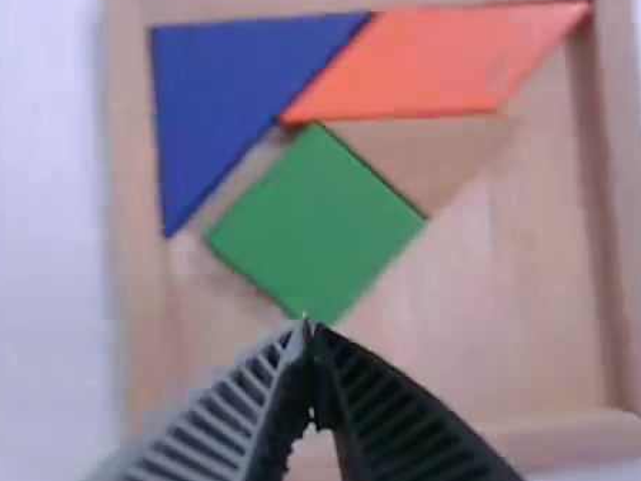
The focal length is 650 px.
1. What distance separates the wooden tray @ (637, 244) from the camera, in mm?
~139 mm
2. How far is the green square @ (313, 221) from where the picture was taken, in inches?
~5.4 in
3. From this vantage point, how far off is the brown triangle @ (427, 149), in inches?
~5.4 in
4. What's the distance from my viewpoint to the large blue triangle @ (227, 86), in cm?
~13.6 cm
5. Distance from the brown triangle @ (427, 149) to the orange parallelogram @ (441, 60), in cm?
~1.9 cm
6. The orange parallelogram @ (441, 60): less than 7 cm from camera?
no
